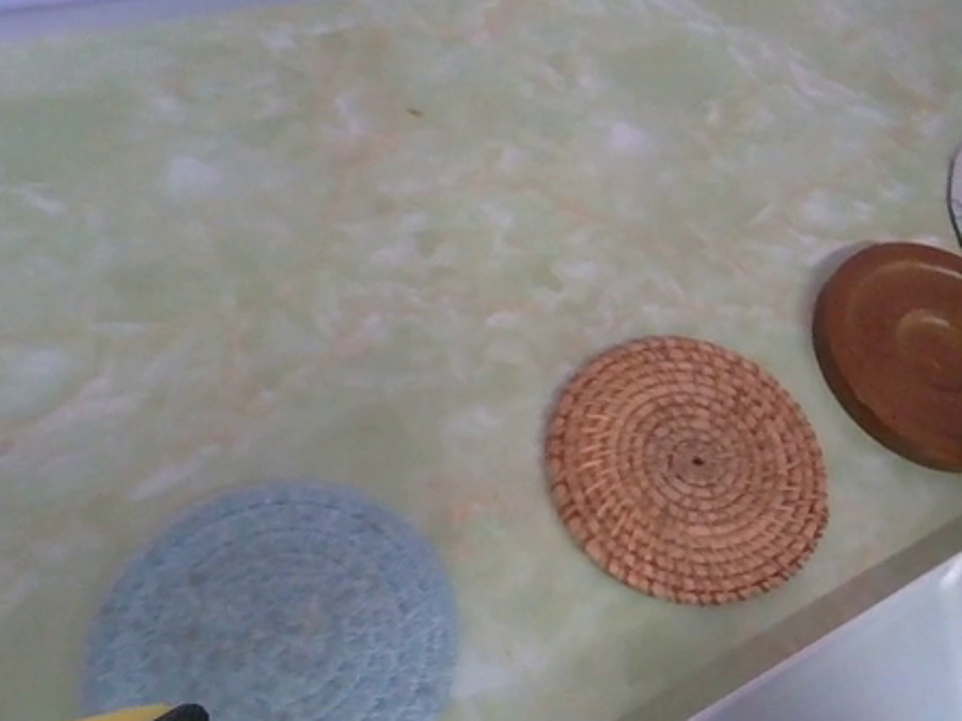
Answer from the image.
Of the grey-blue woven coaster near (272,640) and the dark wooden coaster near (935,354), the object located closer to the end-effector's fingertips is the grey-blue woven coaster.
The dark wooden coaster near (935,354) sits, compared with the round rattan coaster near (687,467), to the right in the photo.
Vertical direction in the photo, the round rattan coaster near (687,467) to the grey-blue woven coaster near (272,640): down.
